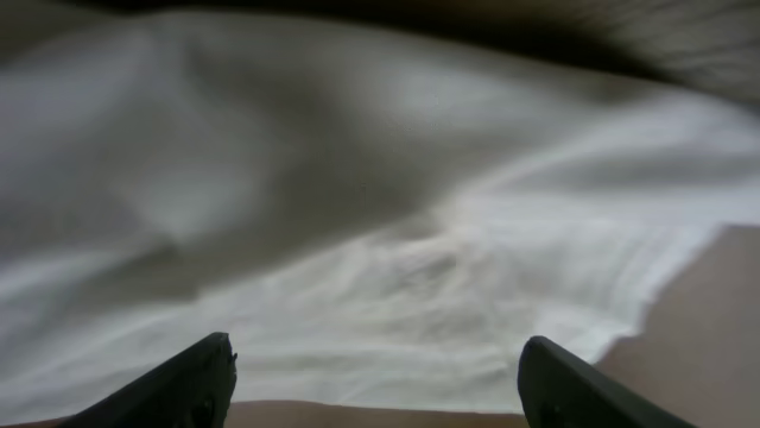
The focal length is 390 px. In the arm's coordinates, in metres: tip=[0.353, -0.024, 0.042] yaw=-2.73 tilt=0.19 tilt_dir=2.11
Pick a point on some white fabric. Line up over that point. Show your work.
White fabric: at (384, 200)
Where the gripper would land: (374, 231)
Gap right in the picture ≈ 0.003 m
Gap up in the picture ≈ 0.013 m
Picture right, in the arm's axes = (cos(yaw), sin(yaw)) = (cos(-2.73), sin(-2.73)) = (-0.916, -0.400)
Picture up, in the arm's axes = (-sin(yaw), cos(yaw)) = (0.400, -0.916)
Move = gap right * picture right + gap up * picture up = 0.003 * (-0.916, -0.400) + 0.013 * (0.400, -0.916) = (0.002, -0.013) m
Target = tip + move = (0.353, -0.024) + (0.002, -0.013) = (0.355, -0.037) m
Distance to move = sqrt(0.002^2 + (-0.013)^2) = 0.013 m
Lined up before moving (within 0.02 m)? 0.013 < 0.02, so yes
